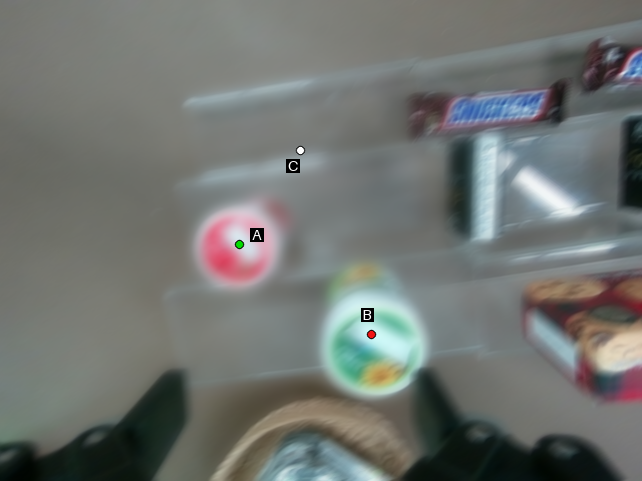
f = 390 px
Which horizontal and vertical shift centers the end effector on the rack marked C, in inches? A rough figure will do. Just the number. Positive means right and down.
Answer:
[-1, -5]
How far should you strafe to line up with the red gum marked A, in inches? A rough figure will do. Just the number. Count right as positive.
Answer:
-2
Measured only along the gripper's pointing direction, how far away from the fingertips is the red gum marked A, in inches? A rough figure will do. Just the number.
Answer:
4
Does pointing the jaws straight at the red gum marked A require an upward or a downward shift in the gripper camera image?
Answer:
up
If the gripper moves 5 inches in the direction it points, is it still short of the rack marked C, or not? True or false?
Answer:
True
